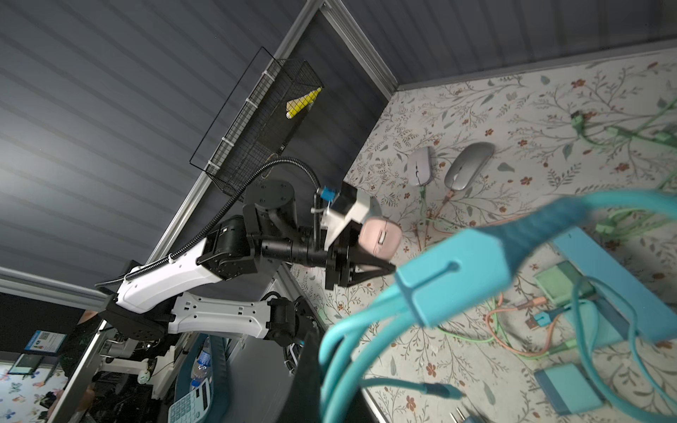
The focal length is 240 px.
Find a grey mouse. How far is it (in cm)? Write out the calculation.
Pixel: (466, 166)
Edges: (450, 188), (484, 142)
Apparent size = √((484 − 450)² + (188 − 142)²) = 57 px
Physical size ≈ 11.5 cm
Depth = focal length × physical size ÷ apparent size = 240 × 11.5 ÷ 57 = 48.4 cm
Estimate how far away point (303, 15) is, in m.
0.68
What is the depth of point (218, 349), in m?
0.87
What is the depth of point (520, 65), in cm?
53.2
